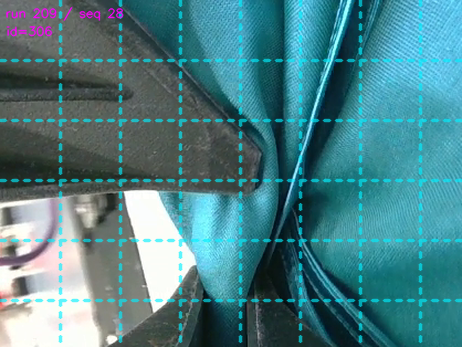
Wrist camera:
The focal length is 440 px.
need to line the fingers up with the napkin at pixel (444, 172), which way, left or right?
right

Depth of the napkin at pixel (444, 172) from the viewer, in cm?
roughly 9.0 cm

